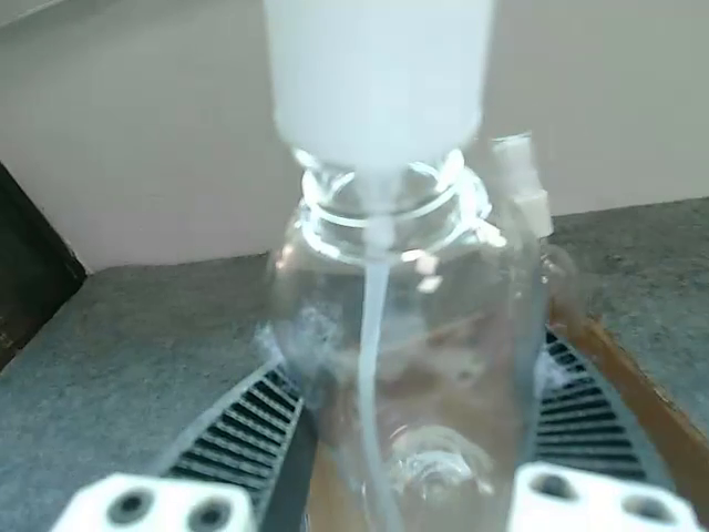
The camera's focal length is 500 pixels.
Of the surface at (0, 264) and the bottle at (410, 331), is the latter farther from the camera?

no

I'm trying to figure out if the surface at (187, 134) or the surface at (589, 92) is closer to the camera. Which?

the surface at (589, 92)

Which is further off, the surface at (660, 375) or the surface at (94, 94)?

the surface at (94, 94)

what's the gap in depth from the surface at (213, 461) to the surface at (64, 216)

0.42 m

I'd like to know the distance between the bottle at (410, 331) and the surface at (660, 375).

0.22 m

